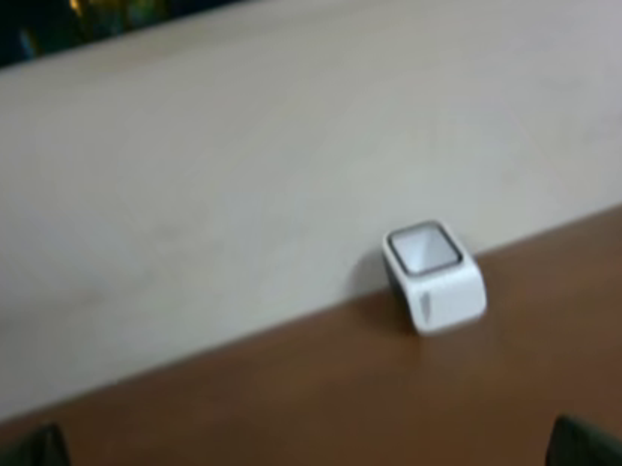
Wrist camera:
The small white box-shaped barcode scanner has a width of 9.5 centimeters.
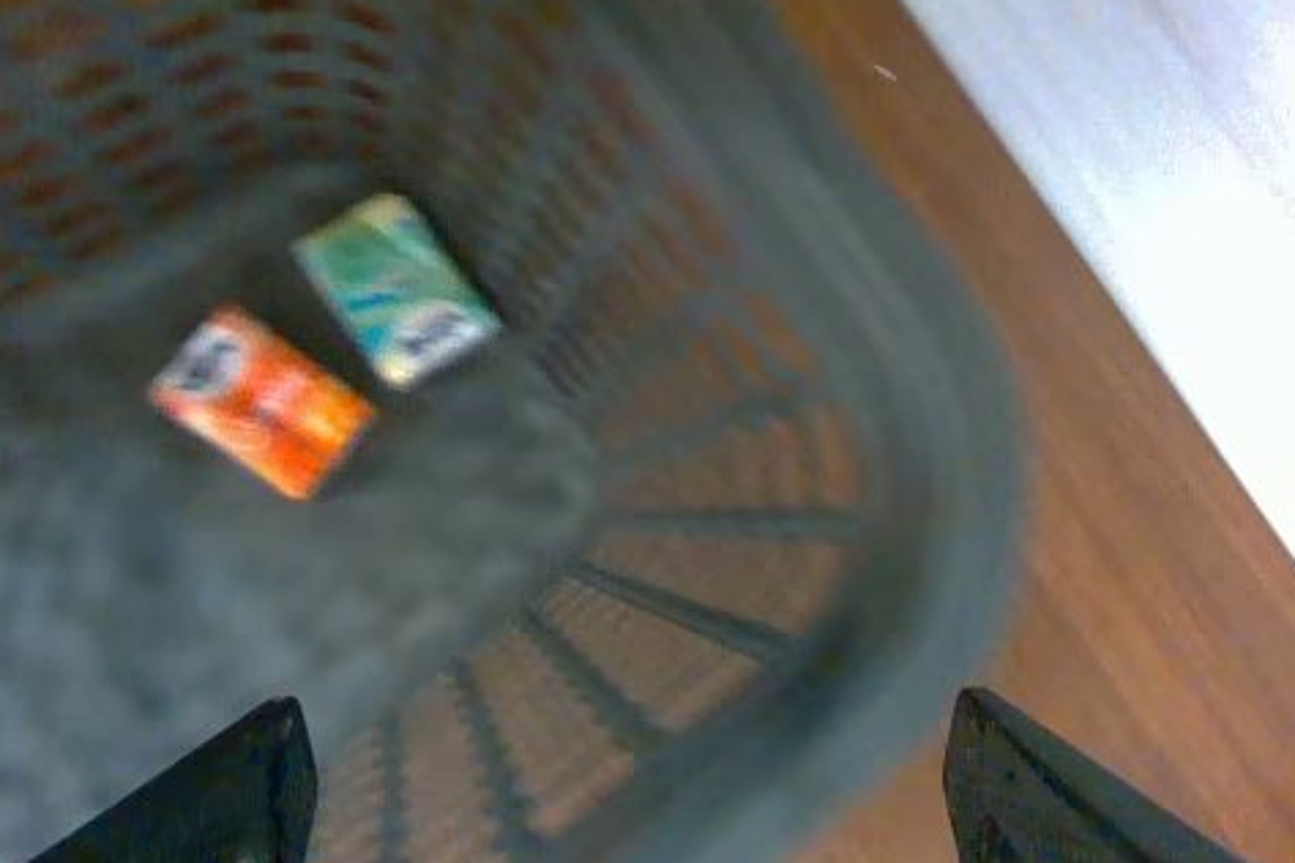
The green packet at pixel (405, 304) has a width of 5.4 centimeters.
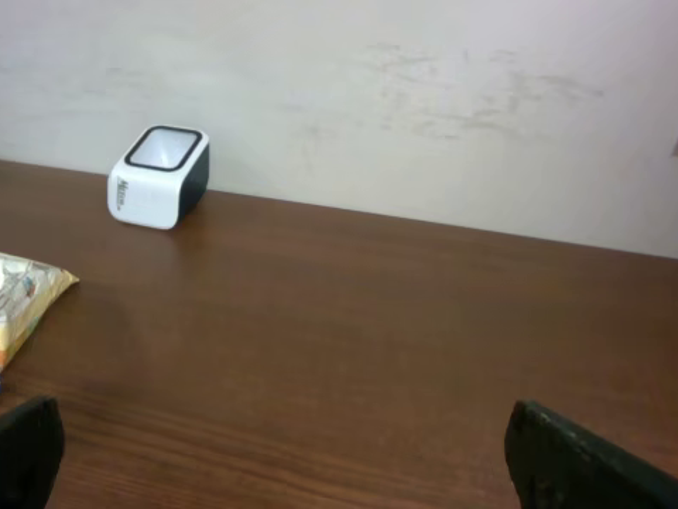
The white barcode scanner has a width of 11.9 centimeters.
